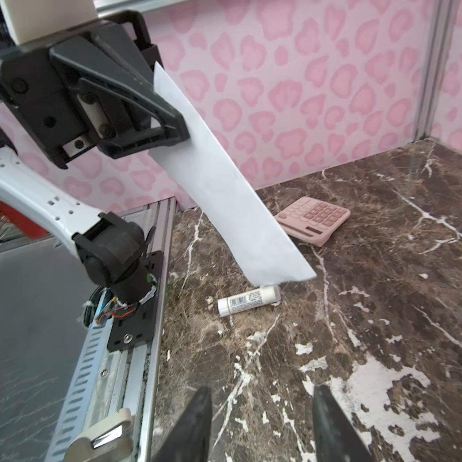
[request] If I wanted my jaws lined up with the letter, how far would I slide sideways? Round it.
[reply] 2 centimetres left
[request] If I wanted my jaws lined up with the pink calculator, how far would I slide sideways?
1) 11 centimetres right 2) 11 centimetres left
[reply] 1
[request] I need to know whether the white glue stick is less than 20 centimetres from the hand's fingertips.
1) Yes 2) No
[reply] 2
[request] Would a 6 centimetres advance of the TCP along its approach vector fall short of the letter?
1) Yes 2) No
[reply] 1
